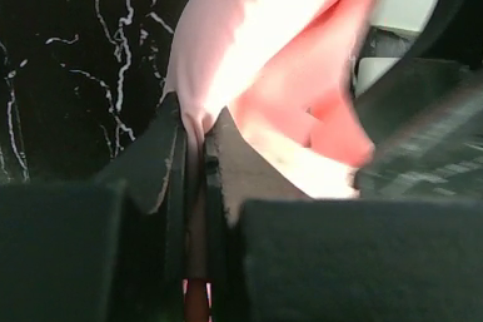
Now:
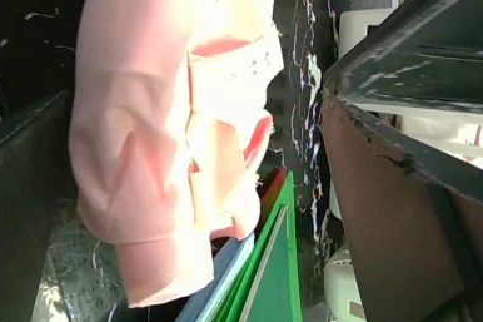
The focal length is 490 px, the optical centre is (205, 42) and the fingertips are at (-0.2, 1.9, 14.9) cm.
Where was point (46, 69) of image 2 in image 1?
[60, 91]
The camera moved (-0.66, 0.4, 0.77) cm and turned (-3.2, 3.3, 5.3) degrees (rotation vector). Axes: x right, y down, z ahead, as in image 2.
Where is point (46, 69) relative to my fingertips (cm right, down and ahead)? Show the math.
Match in image 1: (60, 91)
Lens distortion: small
Without the rotation = (60, 91) rotated by (3.2, -3.3, -5.3) degrees = (34, 79)
Shift in x = 34 - 46 = -12 px
Pixels from centre = 34 - 205 = -171 px
Depth = (focal length * move right - pixels from centre * move ahead) / shift = (490 * (-0.66) - (-171) * 0.77) / (-12) = (-323.4 - (-131.67)) / (-12) = -191.73 / (-12) = 16.0 cm
Right of the camera = (x - centre x) * depth / focal length = (46 - 205) * 16.0 / 490 = -5.2 cm
Down from the camera = (y - centre y) * depth / focal length = (69 - 42) * 16.0 / 490 = 0.9 cm
From the fingertips = (right, down, depth) - fingertips = (-5.2, 0.9, 16.0) - (-0.2, 1.9, 14.9) = (-5.0, -1.0, 1.1) cm
If I closed now, would that point be between the fingertips? no
